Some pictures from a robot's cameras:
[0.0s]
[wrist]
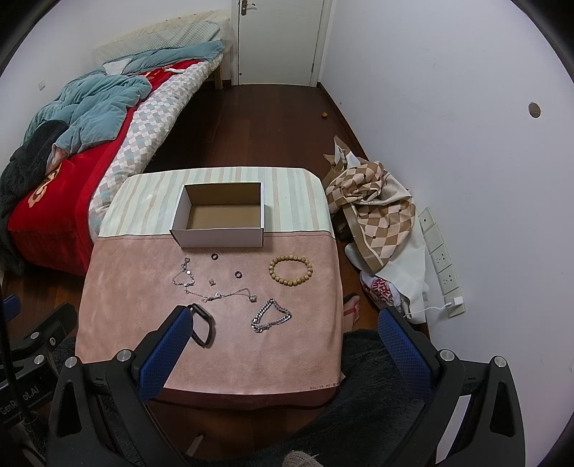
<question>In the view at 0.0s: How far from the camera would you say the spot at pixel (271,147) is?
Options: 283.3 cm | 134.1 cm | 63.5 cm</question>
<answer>134.1 cm</answer>
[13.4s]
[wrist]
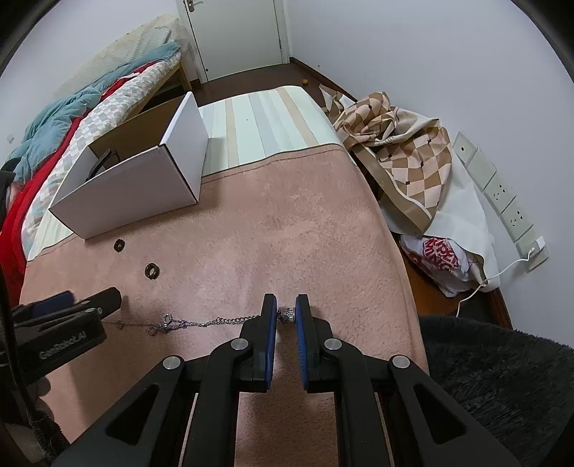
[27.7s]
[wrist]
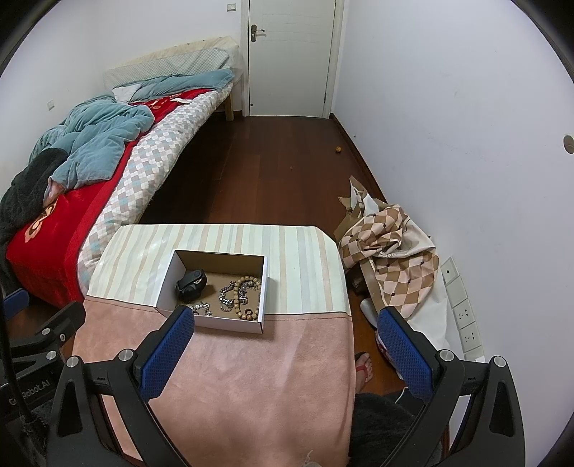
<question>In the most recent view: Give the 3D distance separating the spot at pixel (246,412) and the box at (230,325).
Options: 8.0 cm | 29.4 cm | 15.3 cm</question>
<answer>15.3 cm</answer>
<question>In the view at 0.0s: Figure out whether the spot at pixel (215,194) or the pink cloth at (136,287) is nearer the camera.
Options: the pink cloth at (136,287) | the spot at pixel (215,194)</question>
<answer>the pink cloth at (136,287)</answer>
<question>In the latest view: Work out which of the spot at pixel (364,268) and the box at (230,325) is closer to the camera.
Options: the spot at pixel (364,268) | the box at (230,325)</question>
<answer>the box at (230,325)</answer>
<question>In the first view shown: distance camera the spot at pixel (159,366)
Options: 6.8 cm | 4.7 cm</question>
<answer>6.8 cm</answer>
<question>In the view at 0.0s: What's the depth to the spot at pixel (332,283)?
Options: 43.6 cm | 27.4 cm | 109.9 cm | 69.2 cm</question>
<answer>43.6 cm</answer>
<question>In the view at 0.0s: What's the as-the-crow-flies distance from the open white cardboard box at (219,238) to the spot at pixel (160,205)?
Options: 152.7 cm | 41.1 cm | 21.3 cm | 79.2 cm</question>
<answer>21.3 cm</answer>
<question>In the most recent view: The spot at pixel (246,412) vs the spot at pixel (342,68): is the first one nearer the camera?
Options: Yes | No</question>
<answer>Yes</answer>
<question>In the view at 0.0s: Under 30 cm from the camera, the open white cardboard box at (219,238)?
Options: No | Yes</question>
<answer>No</answer>
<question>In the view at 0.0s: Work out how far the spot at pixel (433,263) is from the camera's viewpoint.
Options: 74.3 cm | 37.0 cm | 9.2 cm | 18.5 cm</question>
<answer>74.3 cm</answer>
